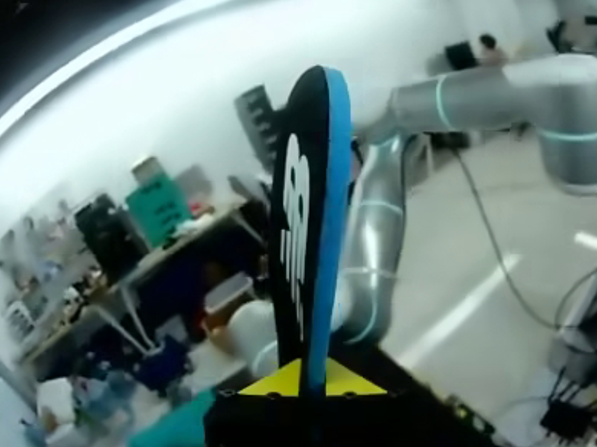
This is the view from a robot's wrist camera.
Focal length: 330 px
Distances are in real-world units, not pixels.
What is the Euclidean distance between pixel 179,362 and pixel 502,14? Round it.
Taking depth into account, pixel 179,362 and pixel 502,14 are 19 feet apart.
What is the Euclidean distance between pixel 556,366 and pixel 212,118? Round it.
Taking depth into account, pixel 556,366 and pixel 212,118 are 10 feet apart.
What is the Euclidean distance between pixel 238,213 and pixel 417,75? Round it.
Taking depth into account, pixel 238,213 and pixel 417,75 are 9 feet apart.
Which is more close to camera, pixel 212,118 or pixel 502,14?
Looking at pixel 212,118 and pixel 502,14, what sits nearer the lens is pixel 212,118.
